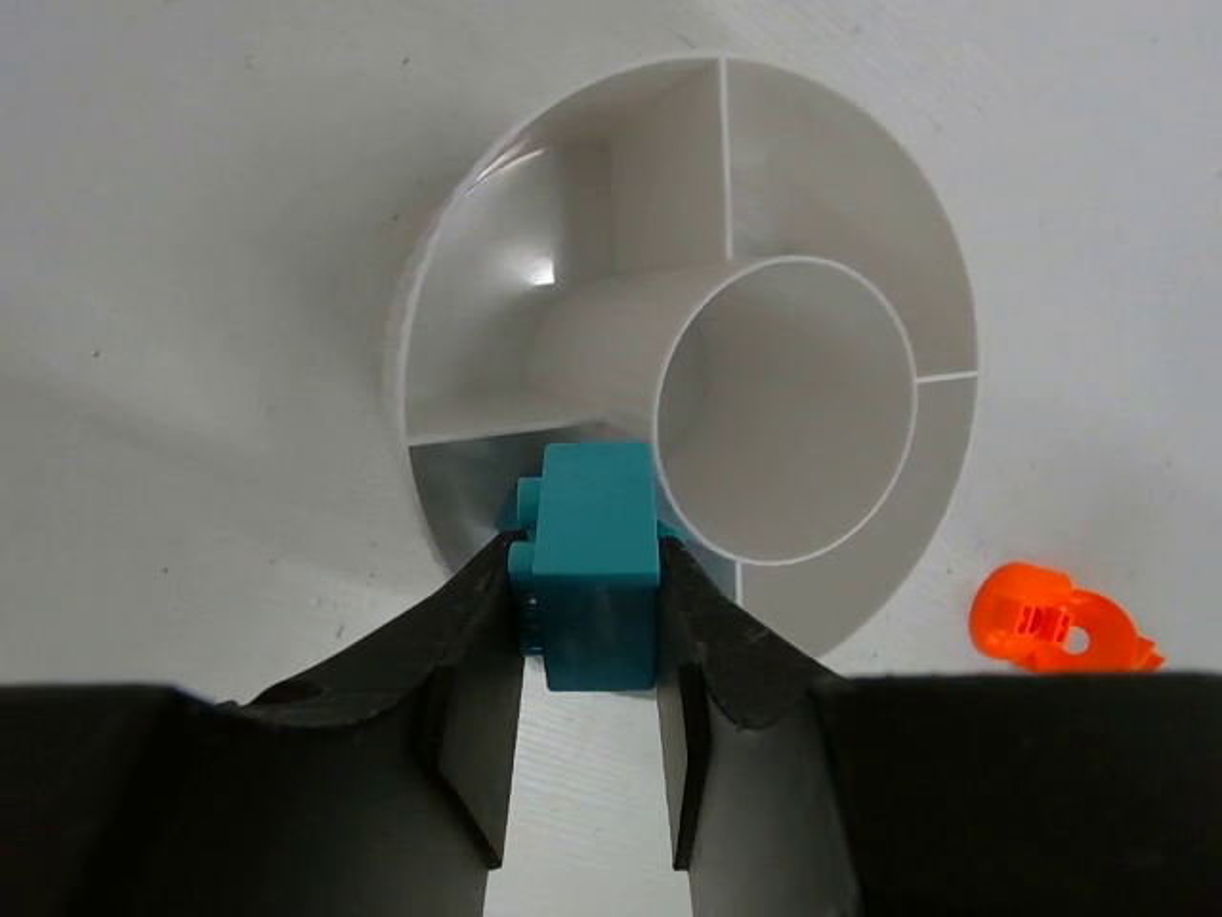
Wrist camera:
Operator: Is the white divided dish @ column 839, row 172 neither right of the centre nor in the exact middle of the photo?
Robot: no
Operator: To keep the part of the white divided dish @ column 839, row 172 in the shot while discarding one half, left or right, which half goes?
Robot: left
